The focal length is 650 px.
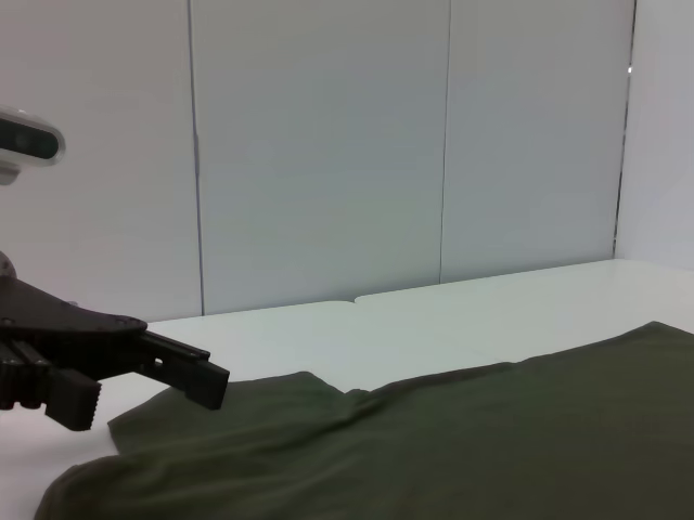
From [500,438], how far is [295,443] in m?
0.147

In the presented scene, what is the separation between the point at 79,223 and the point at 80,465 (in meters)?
0.392

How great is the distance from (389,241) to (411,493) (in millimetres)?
591

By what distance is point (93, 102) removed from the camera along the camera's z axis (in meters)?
0.725

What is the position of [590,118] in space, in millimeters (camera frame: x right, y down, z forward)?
(401, -243, 1120)

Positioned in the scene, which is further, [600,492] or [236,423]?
[236,423]

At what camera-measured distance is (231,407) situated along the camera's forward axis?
1.725 feet

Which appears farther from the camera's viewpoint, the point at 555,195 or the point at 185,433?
the point at 555,195

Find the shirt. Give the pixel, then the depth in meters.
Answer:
[455,444], 0.462 meters

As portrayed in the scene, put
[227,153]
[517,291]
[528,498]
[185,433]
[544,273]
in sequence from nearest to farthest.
[528,498] < [185,433] < [227,153] < [517,291] < [544,273]

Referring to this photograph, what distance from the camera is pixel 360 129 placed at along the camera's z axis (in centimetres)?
90.2

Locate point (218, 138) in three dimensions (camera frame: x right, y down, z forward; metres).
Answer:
(-0.164, -0.152, 0.802)

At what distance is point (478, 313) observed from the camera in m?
0.835

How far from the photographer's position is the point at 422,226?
3.247 feet

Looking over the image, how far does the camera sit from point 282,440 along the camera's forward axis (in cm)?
45.9

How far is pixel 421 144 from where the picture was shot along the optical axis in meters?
0.959

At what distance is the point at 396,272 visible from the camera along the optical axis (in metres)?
0.980

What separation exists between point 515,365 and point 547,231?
0.546 m
